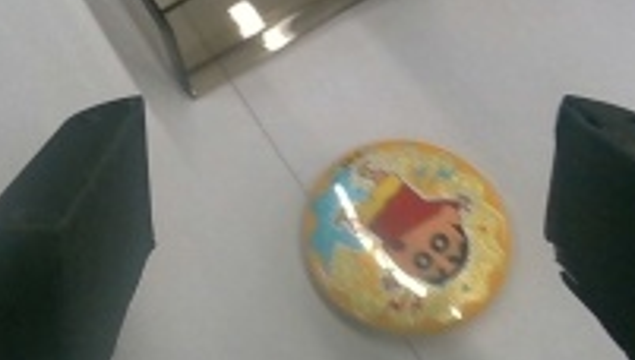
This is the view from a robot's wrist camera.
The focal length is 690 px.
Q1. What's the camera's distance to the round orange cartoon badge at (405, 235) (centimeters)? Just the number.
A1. 14.6

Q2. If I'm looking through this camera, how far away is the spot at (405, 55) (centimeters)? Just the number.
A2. 17.3

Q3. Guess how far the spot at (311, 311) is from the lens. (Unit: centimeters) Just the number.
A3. 14.7

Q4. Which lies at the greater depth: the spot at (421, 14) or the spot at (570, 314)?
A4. spot at (421, 14)

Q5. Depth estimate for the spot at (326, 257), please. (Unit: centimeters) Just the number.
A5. 14.5

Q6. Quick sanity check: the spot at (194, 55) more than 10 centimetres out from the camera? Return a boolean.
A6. True

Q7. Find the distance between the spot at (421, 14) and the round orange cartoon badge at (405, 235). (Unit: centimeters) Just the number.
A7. 6.4

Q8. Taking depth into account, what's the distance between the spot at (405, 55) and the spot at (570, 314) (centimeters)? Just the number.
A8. 7.1

